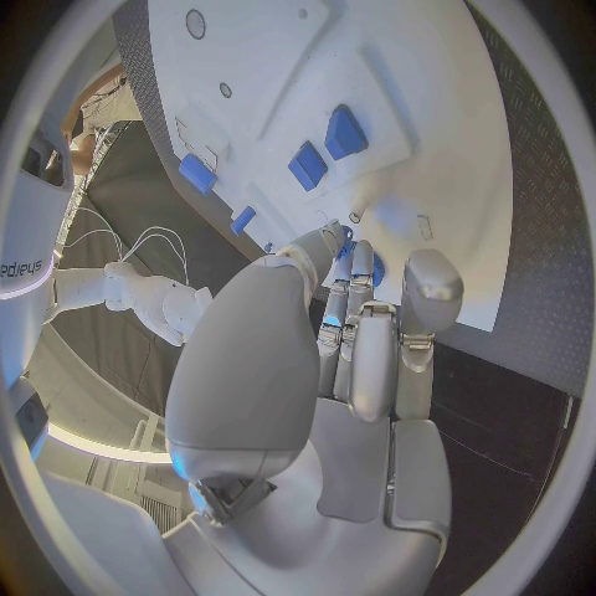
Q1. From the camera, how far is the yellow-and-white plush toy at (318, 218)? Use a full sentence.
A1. I can't tell, because I don't see any yellow-and-white plush toy.

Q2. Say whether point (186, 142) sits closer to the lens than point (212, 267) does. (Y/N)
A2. Y

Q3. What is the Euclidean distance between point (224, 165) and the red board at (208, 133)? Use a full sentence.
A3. There isn't a red board in this view.

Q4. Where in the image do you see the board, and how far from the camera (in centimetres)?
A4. (422, 149), 6 centimeters

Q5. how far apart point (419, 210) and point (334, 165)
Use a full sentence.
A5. A string stretched from point (419, 210) to point (334, 165) would measure 6 centimeters.

